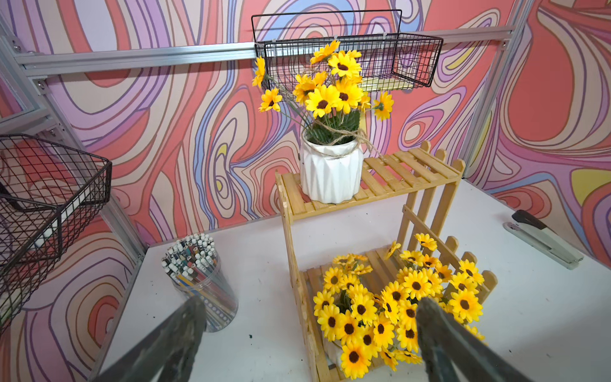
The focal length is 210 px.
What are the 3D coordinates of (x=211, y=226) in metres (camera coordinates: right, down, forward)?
(-0.311, 0.119, 0.699)

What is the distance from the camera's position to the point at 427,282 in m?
0.305

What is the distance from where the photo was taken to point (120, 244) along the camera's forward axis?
0.592 metres

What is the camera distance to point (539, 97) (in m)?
0.620

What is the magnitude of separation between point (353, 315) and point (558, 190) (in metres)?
0.770

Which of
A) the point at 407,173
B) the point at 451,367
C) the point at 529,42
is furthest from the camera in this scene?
the point at 529,42

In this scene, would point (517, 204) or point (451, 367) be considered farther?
point (517, 204)

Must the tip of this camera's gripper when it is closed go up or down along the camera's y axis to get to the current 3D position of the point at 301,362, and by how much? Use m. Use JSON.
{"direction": "down", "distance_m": 0.249}

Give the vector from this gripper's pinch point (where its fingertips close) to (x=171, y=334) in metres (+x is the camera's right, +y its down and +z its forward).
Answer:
(-0.048, -0.002, -0.020)

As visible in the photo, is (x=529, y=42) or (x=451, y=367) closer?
(x=451, y=367)

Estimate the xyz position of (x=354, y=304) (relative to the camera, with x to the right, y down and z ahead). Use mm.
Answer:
(63, 144, 282)

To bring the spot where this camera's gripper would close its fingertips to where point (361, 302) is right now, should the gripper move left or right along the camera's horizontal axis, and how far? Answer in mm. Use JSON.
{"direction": "right", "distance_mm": 73}

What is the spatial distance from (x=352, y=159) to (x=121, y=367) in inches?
10.02

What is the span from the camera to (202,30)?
1.509 ft

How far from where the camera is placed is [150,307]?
488 millimetres

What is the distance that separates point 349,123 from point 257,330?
419mm

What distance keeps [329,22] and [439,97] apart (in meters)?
0.455

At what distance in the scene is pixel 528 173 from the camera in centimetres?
68.4

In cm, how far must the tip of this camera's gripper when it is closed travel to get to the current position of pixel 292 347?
39.4

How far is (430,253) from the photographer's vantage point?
42.1cm

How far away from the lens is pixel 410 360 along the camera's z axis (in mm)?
291

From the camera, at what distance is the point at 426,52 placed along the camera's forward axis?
0.623 meters

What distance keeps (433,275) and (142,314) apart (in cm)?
59.6

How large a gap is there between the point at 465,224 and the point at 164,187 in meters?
0.879

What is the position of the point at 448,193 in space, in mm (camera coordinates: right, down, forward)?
(249, 10, 373)

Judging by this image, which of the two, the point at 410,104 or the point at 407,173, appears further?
the point at 410,104

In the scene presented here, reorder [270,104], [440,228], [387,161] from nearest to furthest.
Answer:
[270,104], [387,161], [440,228]
